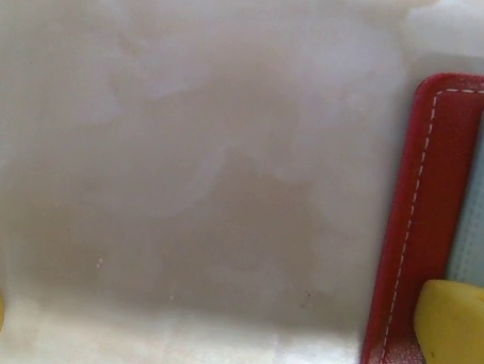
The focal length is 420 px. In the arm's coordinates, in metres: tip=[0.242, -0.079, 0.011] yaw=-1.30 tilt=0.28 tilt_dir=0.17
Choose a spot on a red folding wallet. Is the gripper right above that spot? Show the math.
Red folding wallet: at (451, 101)
Spot straight below the gripper: (209, 292)
Error right in the picture ≈ 0.049 m
Error up in the picture ≈ 0.043 m
Picture right, in the arm's axes = (cos(yaw), sin(yaw)) = (cos(-1.30), sin(-1.30)) = (0.267, -0.964)
Picture up, in the arm's axes = (-sin(yaw), cos(yaw)) = (0.964, 0.267)
Move = error right * picture right + error up * picture up = 0.049 * (0.267, -0.964) + 0.043 * (0.964, 0.267) = (0.055, -0.036) m
Goal = tip + move = (0.242, -0.079) + (0.055, -0.036) = (0.297, -0.115) m
Distance to move = sqrt(0.055^2 + (-0.036)^2) = 0.066 m
Lined up (within 0.02 m)? 0.066 >= 0.02, so no
